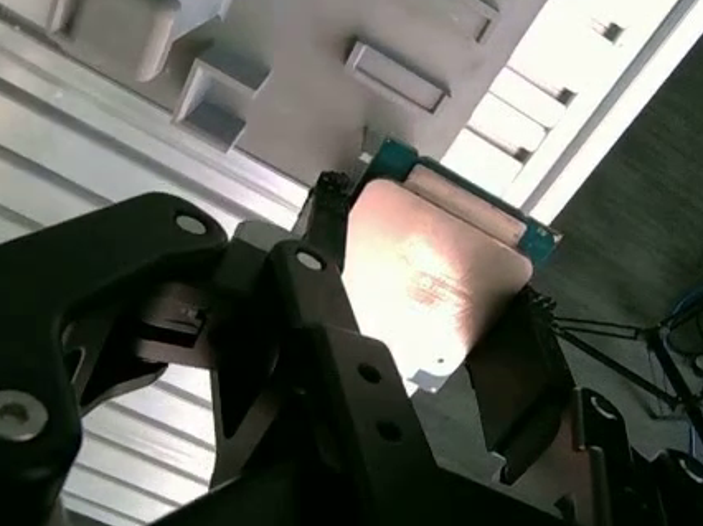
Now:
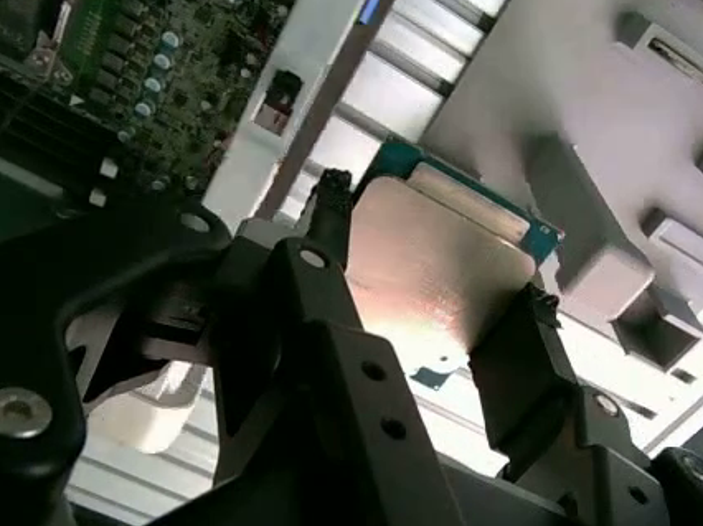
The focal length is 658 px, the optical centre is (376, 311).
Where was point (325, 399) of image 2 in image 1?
on the gripper
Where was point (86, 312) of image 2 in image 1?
on the gripper
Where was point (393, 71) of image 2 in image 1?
out of view
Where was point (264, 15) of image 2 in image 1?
out of view
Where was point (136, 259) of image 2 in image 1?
on the gripper
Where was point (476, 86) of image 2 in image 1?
out of view
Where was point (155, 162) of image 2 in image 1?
out of view
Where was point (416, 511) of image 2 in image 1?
on the gripper
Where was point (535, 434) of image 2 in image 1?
on the gripper
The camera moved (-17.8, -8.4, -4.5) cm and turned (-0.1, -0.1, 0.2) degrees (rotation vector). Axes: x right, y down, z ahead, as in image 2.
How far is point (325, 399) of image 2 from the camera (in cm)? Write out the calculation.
In image 1: it moves with the camera, so can't triangulate
Depth ~ 8.1 cm
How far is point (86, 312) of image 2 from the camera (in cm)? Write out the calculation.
In image 1: it moves with the camera, so can't triangulate
Depth ~ 8.1 cm
